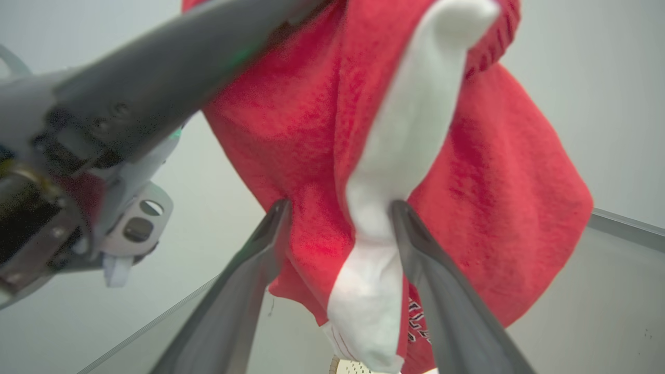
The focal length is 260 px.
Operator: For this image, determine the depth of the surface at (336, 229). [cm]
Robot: About 11.9 centimeters from the camera.
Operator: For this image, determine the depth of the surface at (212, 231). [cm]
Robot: About 64.6 centimeters from the camera.
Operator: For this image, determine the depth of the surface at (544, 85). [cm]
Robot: About 58.4 centimeters from the camera.
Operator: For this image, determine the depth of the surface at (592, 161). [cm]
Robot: About 58.4 centimeters from the camera.
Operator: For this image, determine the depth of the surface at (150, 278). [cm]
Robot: About 57.4 centimeters from the camera.
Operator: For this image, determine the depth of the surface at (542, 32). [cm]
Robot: About 54.0 centimeters from the camera.
